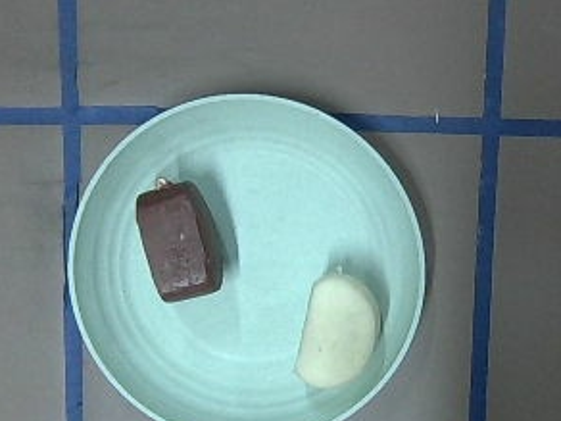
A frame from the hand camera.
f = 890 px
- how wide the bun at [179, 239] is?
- 0.04 m
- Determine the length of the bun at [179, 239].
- 0.06 m
